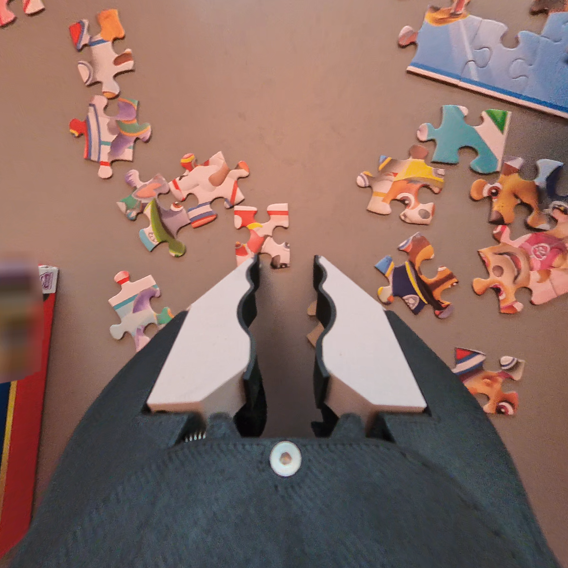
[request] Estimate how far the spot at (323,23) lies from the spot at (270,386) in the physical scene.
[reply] 0.223 m
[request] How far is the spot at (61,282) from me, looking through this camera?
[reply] 0.166 m
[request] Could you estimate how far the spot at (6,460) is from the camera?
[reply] 0.148 m
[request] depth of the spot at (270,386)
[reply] 0.157 m
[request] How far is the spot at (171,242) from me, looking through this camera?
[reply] 0.160 m
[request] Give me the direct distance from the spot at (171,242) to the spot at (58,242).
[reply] 0.077 m
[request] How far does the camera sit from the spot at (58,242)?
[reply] 0.166 m
